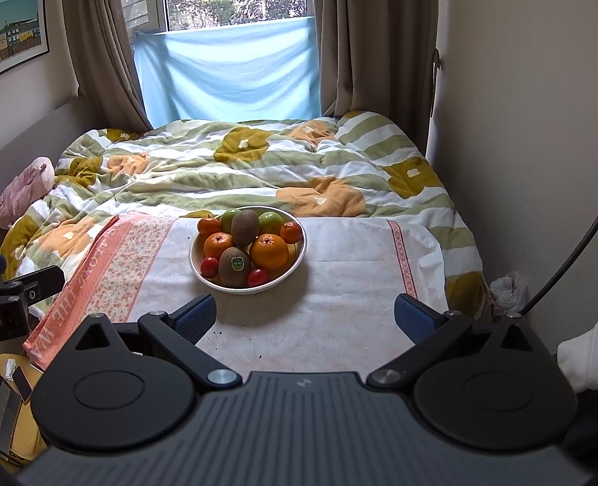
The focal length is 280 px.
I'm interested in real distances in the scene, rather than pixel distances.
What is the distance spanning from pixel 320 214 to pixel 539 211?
0.688 meters

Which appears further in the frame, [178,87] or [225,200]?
[178,87]

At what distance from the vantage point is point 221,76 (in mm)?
1451

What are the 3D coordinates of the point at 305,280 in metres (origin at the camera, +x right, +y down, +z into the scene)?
(0.005, 0.080, 0.442)

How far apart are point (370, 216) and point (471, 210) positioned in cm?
53.6

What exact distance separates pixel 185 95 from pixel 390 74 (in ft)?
4.029

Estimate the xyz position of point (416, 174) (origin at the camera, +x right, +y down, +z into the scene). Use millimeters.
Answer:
(413, -207, 943)

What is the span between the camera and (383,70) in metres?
1.166

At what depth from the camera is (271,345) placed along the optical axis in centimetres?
35.8

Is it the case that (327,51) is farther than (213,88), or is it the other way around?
(213,88)

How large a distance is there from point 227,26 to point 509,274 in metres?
1.803

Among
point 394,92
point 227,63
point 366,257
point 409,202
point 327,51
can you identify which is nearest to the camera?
point 366,257

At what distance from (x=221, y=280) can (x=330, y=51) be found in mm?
1218

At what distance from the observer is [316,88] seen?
1.485m

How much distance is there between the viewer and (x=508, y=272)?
29.77 inches

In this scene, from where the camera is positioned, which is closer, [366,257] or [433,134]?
[366,257]

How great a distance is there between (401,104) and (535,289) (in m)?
1.140

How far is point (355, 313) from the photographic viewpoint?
0.393 meters

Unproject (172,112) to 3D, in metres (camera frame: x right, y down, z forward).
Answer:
(-0.857, -0.780, 1.578)

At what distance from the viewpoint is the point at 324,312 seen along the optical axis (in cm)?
39.6

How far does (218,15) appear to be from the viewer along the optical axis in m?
1.210

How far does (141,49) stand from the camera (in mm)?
1273

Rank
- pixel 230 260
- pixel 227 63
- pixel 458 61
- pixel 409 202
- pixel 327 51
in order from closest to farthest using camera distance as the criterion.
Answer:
1. pixel 230 260
2. pixel 409 202
3. pixel 458 61
4. pixel 327 51
5. pixel 227 63
